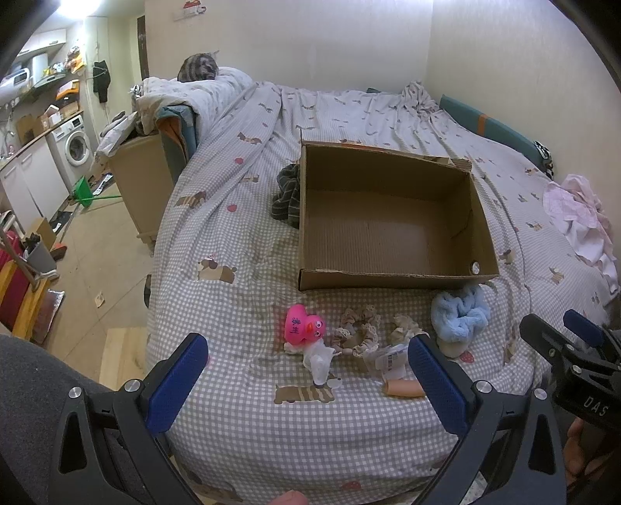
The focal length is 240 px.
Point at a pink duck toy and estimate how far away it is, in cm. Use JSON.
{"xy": [302, 330], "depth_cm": 24.4}
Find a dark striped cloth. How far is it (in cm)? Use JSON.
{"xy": [285, 204], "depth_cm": 41.4}
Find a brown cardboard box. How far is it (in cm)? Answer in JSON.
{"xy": [384, 218], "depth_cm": 38.9}
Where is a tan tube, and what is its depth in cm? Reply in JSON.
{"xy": [402, 388], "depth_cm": 22.5}
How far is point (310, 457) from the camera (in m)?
0.18
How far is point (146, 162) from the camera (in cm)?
64.6
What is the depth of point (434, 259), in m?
0.36
